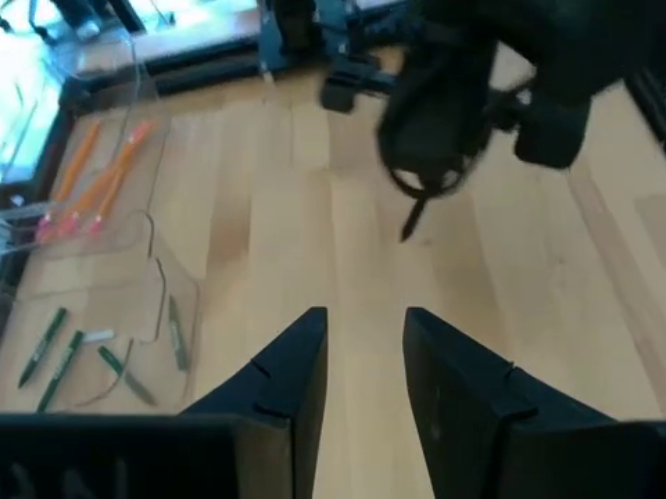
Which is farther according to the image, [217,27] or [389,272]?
[217,27]

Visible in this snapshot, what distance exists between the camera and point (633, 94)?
48.6cm

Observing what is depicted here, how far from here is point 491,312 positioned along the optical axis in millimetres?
394

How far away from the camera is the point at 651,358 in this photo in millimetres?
349

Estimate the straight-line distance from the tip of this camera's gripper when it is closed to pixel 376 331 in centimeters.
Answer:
30.3

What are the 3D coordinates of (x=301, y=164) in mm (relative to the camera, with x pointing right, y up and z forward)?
(-37, 100, 530)

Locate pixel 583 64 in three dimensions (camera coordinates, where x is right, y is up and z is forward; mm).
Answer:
(122, 90, 220)

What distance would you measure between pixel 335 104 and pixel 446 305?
0.655ft

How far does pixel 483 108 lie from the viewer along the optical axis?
287 mm

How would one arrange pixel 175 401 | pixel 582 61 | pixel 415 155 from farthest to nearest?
pixel 175 401
pixel 415 155
pixel 582 61

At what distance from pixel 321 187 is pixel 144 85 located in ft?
1.147

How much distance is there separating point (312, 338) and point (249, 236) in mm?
418

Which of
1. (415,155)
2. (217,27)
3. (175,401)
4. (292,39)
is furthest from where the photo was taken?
(217,27)

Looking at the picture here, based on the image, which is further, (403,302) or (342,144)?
(342,144)

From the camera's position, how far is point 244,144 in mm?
568

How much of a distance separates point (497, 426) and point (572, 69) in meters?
0.220

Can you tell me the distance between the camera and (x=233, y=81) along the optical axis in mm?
639

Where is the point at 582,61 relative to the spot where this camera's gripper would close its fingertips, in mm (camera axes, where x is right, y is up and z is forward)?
(112, 112, 110)

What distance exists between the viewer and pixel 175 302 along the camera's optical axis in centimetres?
46.7

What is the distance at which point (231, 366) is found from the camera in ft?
1.372

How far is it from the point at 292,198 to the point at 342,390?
0.728 feet

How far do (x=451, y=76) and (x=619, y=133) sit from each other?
29.2 cm

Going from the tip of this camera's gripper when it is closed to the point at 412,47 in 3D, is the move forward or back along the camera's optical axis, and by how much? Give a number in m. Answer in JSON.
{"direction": "forward", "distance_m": 0.173}

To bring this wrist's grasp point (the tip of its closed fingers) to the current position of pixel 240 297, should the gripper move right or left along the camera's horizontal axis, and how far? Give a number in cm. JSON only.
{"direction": "left", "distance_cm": 10.3}

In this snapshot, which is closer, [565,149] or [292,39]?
[565,149]

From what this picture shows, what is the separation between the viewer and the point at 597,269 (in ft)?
1.294

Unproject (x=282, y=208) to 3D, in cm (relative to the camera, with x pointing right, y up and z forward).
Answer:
(-5.7, 4.5, 50.2)
